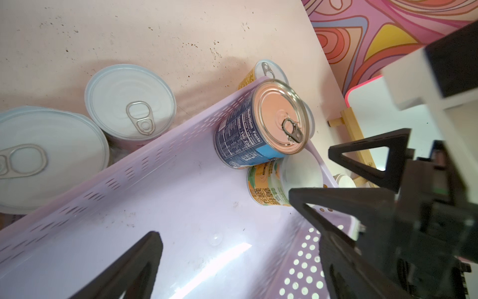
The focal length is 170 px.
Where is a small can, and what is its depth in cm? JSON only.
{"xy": [263, 132], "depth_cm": 17.2}
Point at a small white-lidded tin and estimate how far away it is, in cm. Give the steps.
Position in the image: (130, 102)
Edge pixels: (99, 126), (161, 79)
Apparent size = √((161 - 99)² + (126 - 79)²) = 78 px
Real size ≈ 7.3 cm
Depth = focal length × real size / apparent size = 170 × 7.3 / 78 = 15.9 cm
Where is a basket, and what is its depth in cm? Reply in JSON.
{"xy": [233, 242], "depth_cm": 23.8}
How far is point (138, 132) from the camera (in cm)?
15.9
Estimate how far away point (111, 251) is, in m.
0.17
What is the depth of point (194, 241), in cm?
21.2
